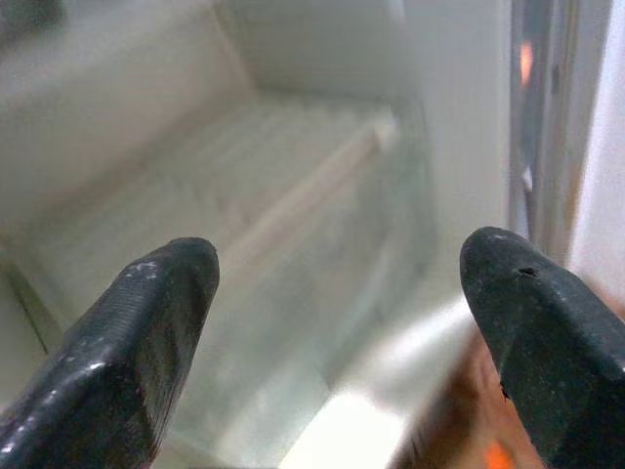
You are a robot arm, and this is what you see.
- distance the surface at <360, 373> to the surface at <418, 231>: 16.5 centimetres
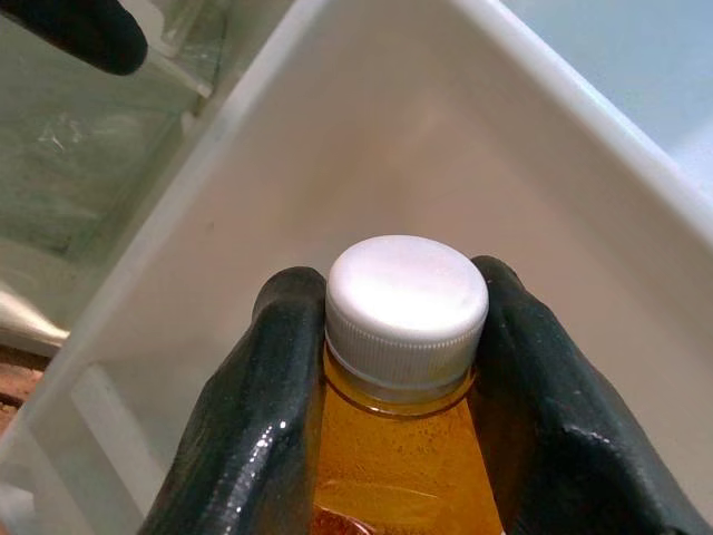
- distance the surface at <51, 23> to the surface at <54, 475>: 18.6 centimetres
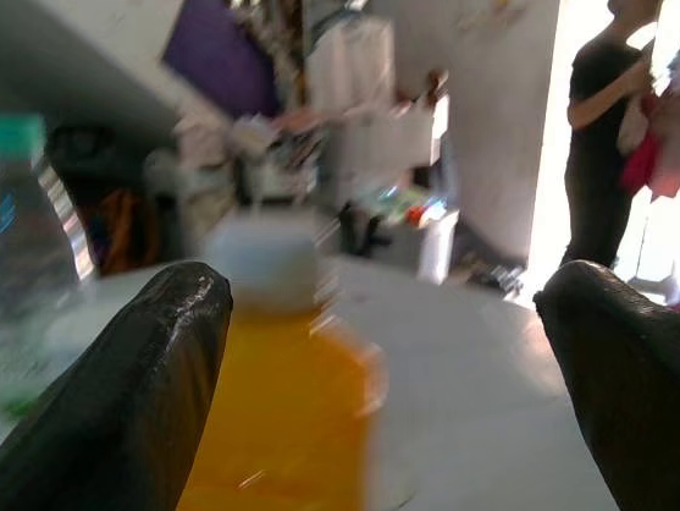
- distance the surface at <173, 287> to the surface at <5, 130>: 24.4 centimetres
